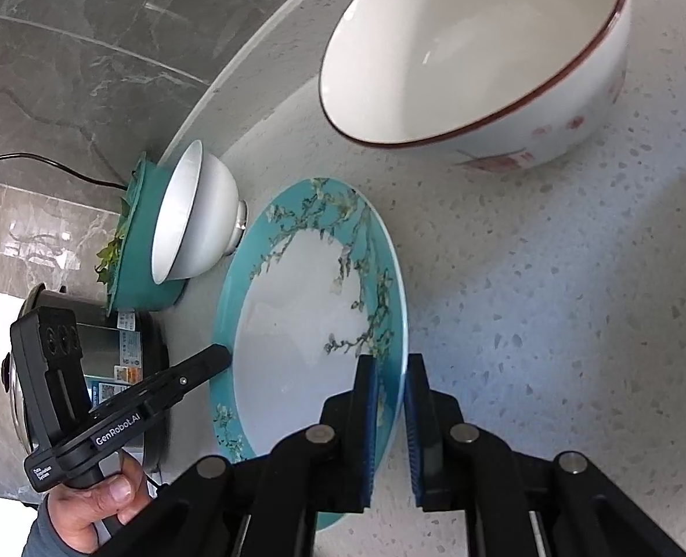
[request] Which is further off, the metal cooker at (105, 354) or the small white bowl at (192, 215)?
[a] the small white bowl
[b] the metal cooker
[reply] [b] the metal cooker
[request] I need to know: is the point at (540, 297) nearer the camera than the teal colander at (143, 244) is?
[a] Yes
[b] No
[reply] [a] Yes
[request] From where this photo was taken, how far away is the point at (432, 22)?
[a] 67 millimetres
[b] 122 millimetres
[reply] [b] 122 millimetres
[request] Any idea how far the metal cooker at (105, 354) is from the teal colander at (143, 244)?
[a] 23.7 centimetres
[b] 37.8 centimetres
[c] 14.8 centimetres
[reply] [c] 14.8 centimetres
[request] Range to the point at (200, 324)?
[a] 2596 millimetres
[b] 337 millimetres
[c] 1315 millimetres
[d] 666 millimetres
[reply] [b] 337 millimetres
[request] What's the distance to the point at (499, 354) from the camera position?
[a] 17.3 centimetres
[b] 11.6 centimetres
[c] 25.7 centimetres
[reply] [b] 11.6 centimetres
